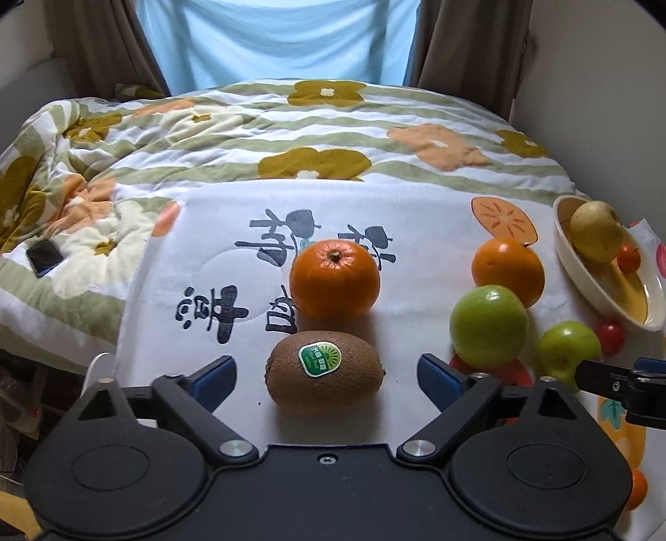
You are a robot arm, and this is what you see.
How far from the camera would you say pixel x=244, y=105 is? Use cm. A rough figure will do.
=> From where the picture was taken, pixel x=244, y=105 is about 88 cm away.
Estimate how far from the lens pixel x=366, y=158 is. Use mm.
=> Pixel x=366, y=158 has a depth from the camera of 676 mm.
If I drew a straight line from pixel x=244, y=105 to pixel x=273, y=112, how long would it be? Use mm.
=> Pixel x=244, y=105 and pixel x=273, y=112 are 128 mm apart.
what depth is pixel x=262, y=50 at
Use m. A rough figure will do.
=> From the viewpoint of this photo, pixel x=262, y=50 is 1.11 m away.
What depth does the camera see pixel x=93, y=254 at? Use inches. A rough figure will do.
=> Looking through the camera, pixel x=93, y=254 is about 19 in away.
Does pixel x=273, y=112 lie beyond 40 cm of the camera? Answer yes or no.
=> yes
